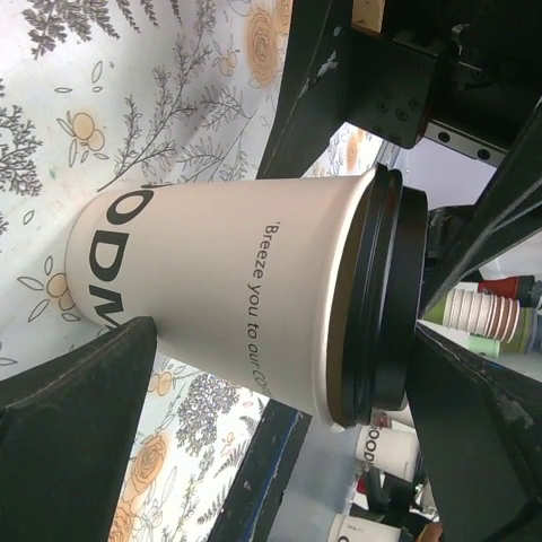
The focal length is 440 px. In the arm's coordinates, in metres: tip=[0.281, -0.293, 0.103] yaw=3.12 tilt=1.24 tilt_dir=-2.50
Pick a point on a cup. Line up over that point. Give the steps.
Cup: pixel (274, 285)
Spot straight below the gripper: (90, 297)
Error right in the picture ≈ -0.022 m (measured in the arm's xy plane; from this camera angle, the point appears right of the landing spot)
Error up in the picture ≈ 0.023 m
Picture right, in the arm's axes = (cos(yaw), sin(yaw)) = (cos(3.12), sin(3.12)) = (-1.000, 0.022)
Picture up, in the arm's axes = (-sin(yaw), cos(yaw)) = (-0.022, -1.000)
Move = error right · picture right + error up · picture up = -0.022 · (-1.000, 0.022) + 0.023 · (-0.022, -1.000) = (0.021, -0.023) m
New position = tip + move = (0.281, -0.293) + (0.021, -0.023) = (0.302, -0.316) m
Distance to move = √(0.021² + (-0.023)²) = 0.031 m
Already lined up (within 0.02 m)? 0.031 ≥ 0.02, so no
